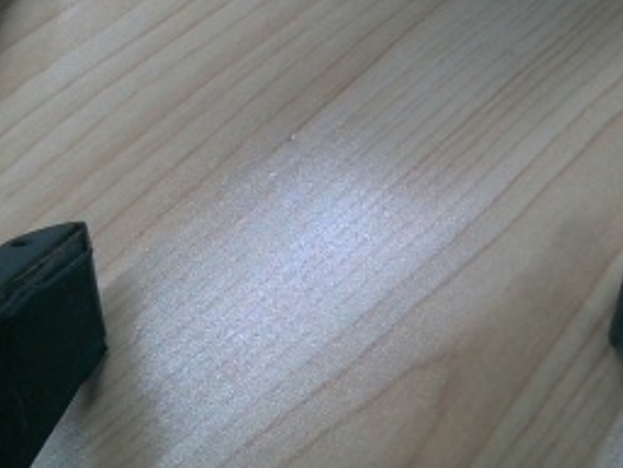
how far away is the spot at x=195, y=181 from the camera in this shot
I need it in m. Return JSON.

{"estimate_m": 0.110}

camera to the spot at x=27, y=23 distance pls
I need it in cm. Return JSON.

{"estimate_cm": 12.7}

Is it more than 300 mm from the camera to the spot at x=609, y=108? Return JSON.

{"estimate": false}

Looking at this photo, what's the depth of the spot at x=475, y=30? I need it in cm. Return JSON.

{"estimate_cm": 12.7}

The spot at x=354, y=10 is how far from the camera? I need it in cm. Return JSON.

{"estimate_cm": 12.9}

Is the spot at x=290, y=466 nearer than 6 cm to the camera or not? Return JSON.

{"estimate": false}

